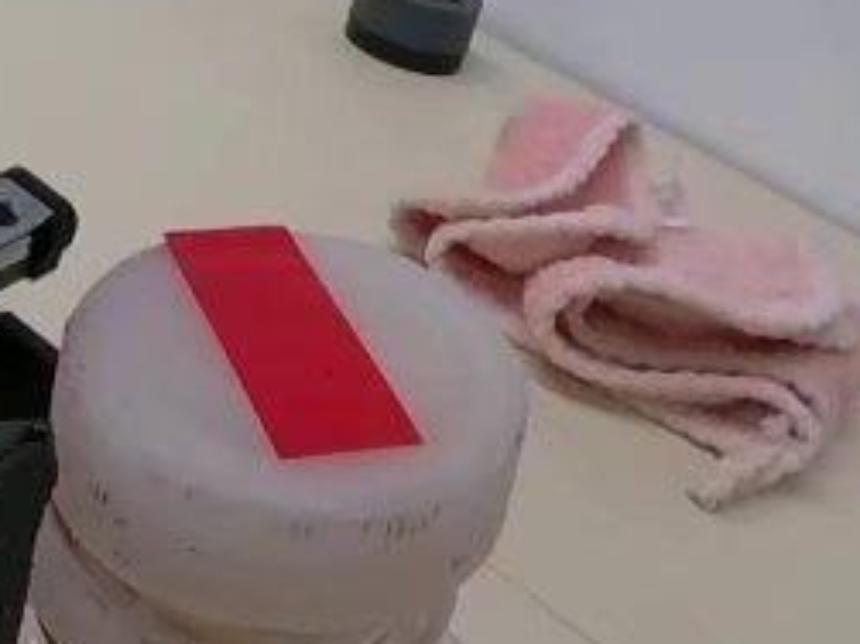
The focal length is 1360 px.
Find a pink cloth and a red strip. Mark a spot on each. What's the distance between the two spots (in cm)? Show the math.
Pink cloth: at (728, 337), depth: about 47.3 cm
Red strip: at (316, 388), depth: about 10.9 cm
Offset across the image: about 13.6 cm
Depth offset = 47.3 - 10.9 = 36.4 cm
Total distance = sqrt(offset across the image^2 + depth offset^2) = sqrt(13.6^2 + 36.4^2) = 38.9 cm
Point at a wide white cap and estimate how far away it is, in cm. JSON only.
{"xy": [248, 594], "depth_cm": 10.3}
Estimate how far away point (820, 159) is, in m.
0.672
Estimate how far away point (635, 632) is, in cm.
37.0
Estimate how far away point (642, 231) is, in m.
0.490
